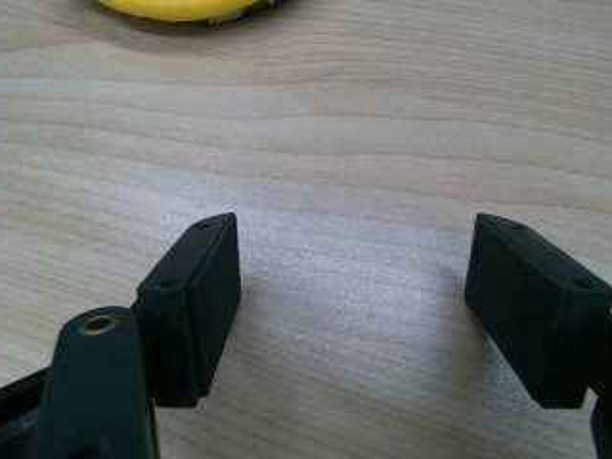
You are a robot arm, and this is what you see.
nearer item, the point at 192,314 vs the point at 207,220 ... The point at 192,314.
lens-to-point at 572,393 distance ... 69 mm.
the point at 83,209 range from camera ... 123 mm.
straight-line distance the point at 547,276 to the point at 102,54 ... 161 mm.
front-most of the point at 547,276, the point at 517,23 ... The point at 547,276.
